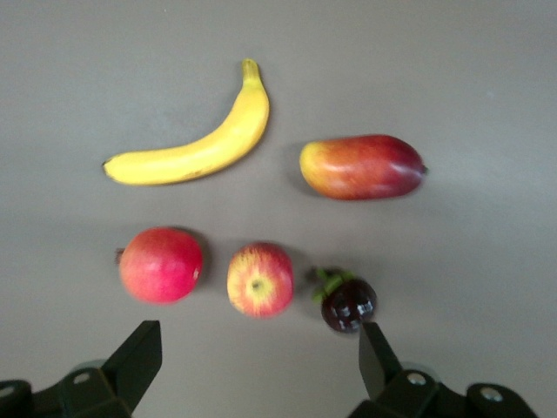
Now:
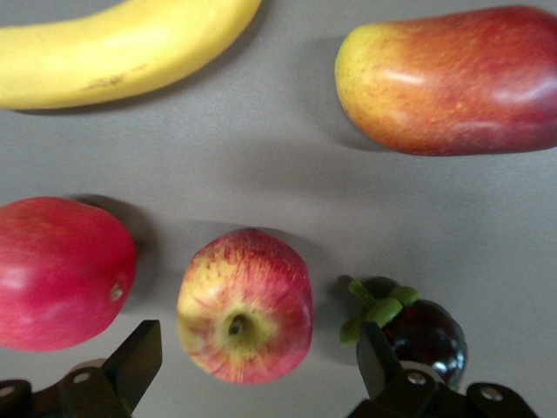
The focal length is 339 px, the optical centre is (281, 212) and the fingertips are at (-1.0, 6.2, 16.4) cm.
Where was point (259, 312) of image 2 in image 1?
[266, 277]
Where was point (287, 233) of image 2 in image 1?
[281, 243]
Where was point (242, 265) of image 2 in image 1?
[258, 255]
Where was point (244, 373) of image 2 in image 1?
[260, 307]
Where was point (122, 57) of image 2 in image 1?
[201, 161]
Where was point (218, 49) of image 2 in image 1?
[244, 153]
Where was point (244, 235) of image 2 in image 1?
[258, 243]
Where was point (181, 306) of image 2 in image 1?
[230, 274]
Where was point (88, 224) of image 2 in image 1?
[182, 239]
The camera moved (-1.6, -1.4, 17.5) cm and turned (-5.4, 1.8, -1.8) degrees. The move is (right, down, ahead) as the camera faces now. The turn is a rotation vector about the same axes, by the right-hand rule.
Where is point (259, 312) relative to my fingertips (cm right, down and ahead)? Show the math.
In image 1: (266, 277)
Lens distortion: small
Corrected for the turn = (266, 277) rotated by (5.4, -1.8, 1.8) degrees = (254, 244)
Disparity in y = 244 - 312 = -68 px
Pixels from centre = 244 - 212 = 32 px
Depth = (focal length * move down - pixels from centre * move ahead) / disparity = (339 * (-1.4) - 32 * 17.5) / (-68) = (-474.6 - 560) / (-68) = -1034.6 / (-68) = 15.2 cm
Right of the camera = (x - centre x) * depth / focal length = (259 - 281) * 15.2 / 339 = -1.0 cm
Down from the camera = (y - centre y) * depth / focal length = (312 - 212) * 15.2 / 339 = 4.5 cm
Offset = (right, down, depth) - fingertips = (-1.0, 4.5, 15.2) - (-1.0, 6.2, 16.4) = (0.0, -1.7, -1.2) cm
If I closed now, would that point be between the fingertips? no
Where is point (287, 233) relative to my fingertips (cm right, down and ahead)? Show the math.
In image 1: (281, 243)
Lens distortion: small
Corrected for the turn = (281, 243) rotated by (5.4, -1.8, 1.8) degrees = (270, 211)
Disparity in y = 211 - 233 = -22 px
Pixels from centre = 211 - 212 = -1 px
Depth = (focal length * move down - pixels from centre * move ahead) / disparity = (339 * (-1.4) - (-1) * 17.5) / (-22) = (-474.6 - (-17.5)) / (-22) = -457.1 / (-22) = 20.8 cm
Right of the camera = (x - centre x) * depth / focal length = (287 - 281) * 20.8 / 339 = 0.4 cm
Down from the camera = (y - centre y) * depth / focal length = (233 - 212) * 20.8 / 339 = 1.3 cm
Offset = (right, down, depth) - fingertips = (0.4, 1.3, 20.8) - (-1.0, 6.2, 16.4) = (1.4, -4.9, 4.4) cm
If I closed now, would that point be between the fingertips? no
